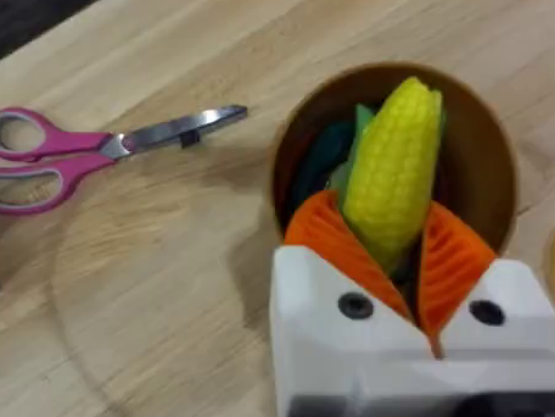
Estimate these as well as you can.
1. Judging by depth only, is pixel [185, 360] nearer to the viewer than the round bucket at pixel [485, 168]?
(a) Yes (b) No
b
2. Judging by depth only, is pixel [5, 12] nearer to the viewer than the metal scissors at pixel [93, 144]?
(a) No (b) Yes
a
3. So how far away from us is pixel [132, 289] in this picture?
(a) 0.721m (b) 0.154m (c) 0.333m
c
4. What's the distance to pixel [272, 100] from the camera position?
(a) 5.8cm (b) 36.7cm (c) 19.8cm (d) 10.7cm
b
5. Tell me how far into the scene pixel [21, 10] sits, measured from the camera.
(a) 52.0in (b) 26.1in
a
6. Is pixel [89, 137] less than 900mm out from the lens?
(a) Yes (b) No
a
